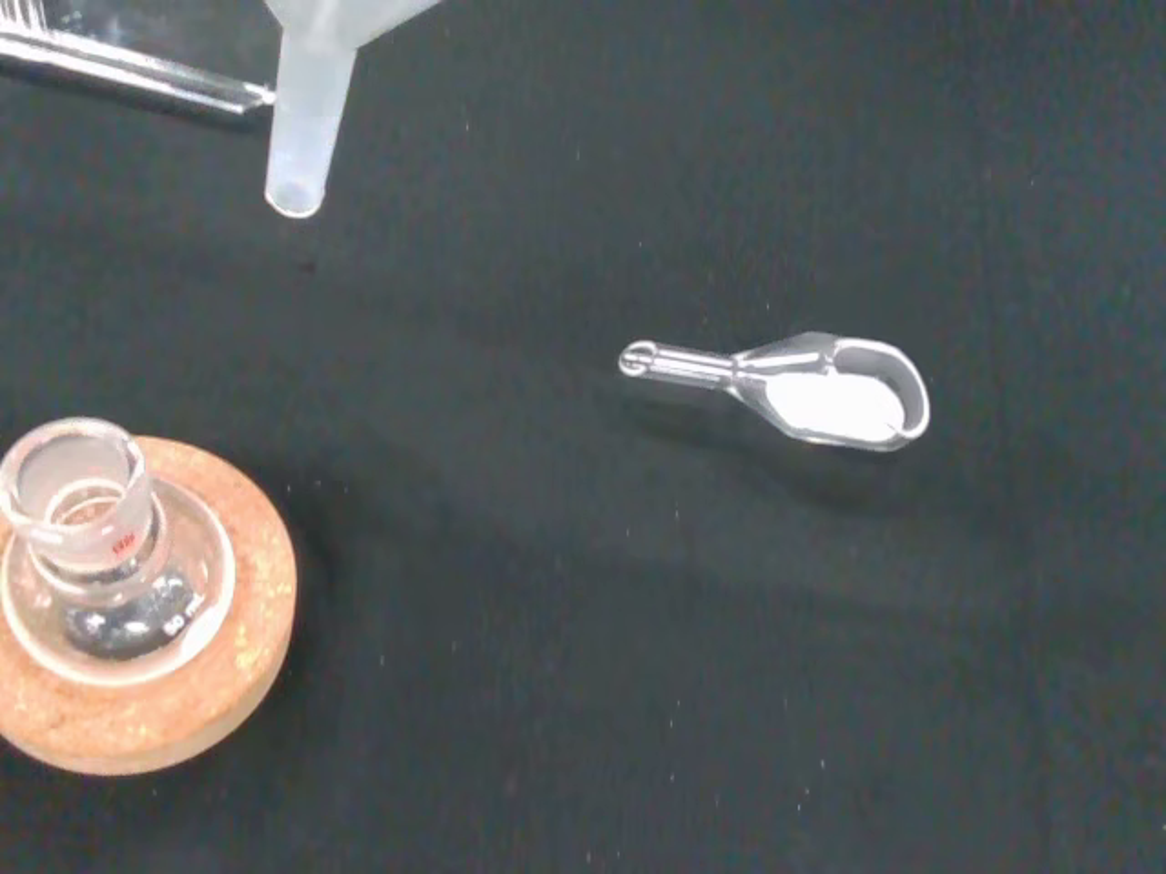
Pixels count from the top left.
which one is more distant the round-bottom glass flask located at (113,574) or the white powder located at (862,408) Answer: white powder
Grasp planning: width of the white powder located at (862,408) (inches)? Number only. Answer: 0.8
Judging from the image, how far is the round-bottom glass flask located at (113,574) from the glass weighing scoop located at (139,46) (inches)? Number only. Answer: 8.2
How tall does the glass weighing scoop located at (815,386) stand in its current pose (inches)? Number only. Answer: 0.8
